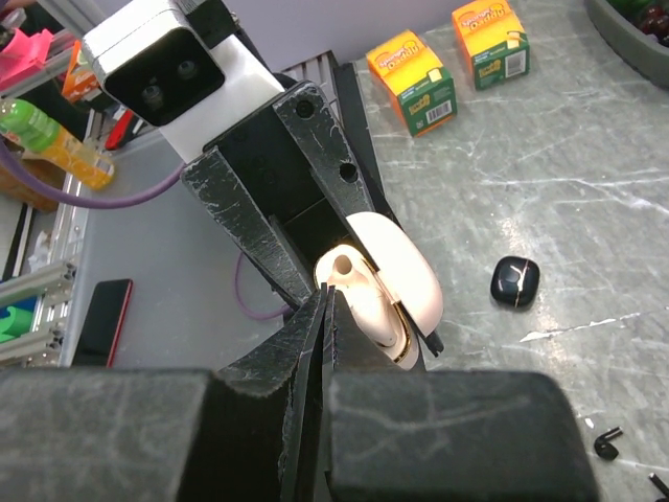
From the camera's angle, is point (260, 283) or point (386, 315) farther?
point (260, 283)

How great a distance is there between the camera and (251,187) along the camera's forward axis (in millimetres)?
197

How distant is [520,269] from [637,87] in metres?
0.283

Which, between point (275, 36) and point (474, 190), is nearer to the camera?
point (474, 190)

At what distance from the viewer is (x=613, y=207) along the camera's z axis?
44.0 centimetres

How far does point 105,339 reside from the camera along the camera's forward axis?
0.609 m

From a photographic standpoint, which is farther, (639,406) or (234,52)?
(639,406)

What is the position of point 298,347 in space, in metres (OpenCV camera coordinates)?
(-0.010, 0.022, 0.092)

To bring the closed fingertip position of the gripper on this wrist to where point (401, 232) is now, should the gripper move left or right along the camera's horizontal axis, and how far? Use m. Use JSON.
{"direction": "right", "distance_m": 0.027}

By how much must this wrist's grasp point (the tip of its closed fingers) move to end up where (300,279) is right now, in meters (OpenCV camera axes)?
(-0.012, -0.005, 0.024)

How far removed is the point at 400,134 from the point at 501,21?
0.197 metres

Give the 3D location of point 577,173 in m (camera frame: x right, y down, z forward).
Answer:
(0.272, -0.087, 0.471)

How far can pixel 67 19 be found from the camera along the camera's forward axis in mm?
564

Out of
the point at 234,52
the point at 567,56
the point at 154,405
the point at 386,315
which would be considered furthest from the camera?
the point at 567,56

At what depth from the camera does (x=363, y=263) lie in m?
0.160

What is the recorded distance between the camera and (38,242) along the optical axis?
2105mm

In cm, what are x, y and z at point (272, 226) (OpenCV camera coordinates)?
(-3.1, -1.0, 18.1)

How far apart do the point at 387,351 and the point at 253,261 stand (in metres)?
0.073

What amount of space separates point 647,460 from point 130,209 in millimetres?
780

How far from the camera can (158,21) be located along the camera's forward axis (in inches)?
6.01

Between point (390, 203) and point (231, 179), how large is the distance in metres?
0.382

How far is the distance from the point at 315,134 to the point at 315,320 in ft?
0.315

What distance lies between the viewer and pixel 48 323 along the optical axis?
67.5cm

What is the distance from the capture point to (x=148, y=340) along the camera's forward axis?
58.2cm

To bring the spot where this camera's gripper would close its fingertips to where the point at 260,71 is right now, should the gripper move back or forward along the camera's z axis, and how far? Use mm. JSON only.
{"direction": "forward", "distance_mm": 43}

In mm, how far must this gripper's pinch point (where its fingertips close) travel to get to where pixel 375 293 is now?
18

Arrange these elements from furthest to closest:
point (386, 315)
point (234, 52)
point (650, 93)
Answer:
point (650, 93)
point (234, 52)
point (386, 315)
